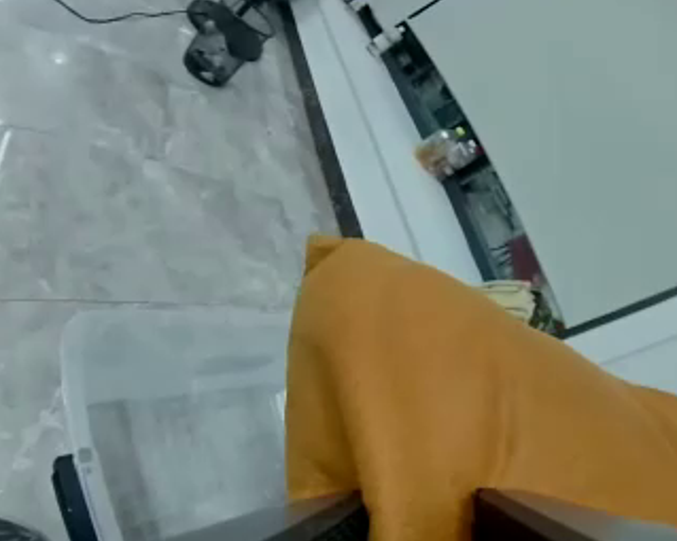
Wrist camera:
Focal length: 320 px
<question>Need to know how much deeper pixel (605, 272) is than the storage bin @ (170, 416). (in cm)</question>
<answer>22.2</answer>
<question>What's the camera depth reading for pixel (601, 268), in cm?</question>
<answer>78.9</answer>
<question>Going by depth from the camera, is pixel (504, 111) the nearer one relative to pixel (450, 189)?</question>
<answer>Yes</answer>
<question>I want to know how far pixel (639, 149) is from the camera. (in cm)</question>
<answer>75.2</answer>
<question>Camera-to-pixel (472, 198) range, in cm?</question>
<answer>131.6</answer>
